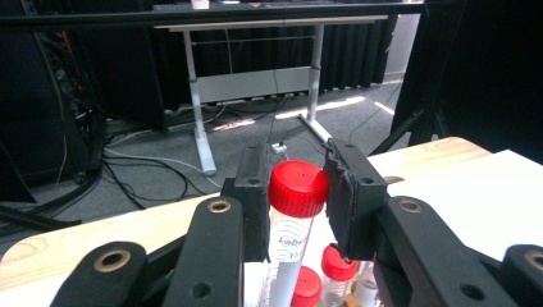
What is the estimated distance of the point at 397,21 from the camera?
2318mm

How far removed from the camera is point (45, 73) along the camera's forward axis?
103.2 cm

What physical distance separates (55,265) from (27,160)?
112.1 centimetres

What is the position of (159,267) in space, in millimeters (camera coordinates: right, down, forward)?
(-26, 26, 63)

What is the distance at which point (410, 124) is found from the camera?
4.765 feet

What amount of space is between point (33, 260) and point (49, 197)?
1217 mm

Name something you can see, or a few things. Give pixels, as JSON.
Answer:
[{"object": "clear tube", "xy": [295, 192]}]

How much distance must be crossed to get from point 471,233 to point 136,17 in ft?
3.147

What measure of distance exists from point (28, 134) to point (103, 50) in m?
0.618

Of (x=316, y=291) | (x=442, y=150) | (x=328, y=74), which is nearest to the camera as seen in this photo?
(x=316, y=291)

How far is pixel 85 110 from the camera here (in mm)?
1486

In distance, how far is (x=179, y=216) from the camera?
0.396 meters

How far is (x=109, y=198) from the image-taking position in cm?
129.7

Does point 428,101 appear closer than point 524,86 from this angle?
No

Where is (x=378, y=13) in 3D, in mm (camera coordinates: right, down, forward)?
(419, -551, 1083)

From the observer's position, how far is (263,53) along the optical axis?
6.495ft

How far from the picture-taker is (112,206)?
125.6 centimetres

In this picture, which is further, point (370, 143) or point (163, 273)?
point (370, 143)
